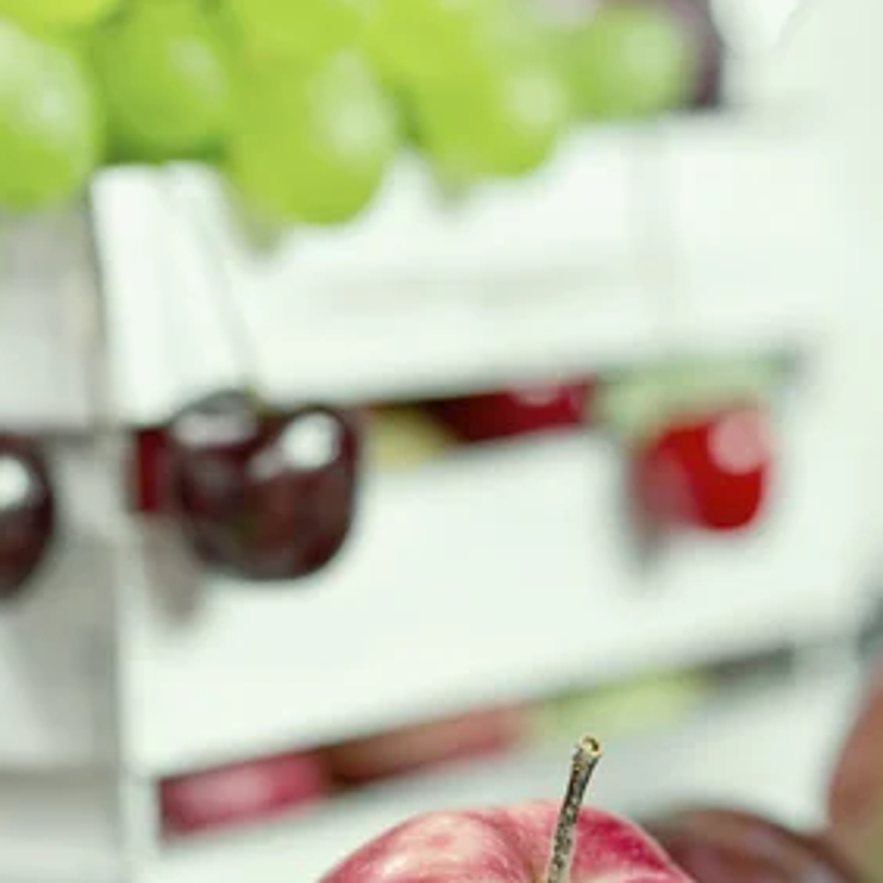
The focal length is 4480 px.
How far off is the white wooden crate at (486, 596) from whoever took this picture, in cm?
68.1 cm

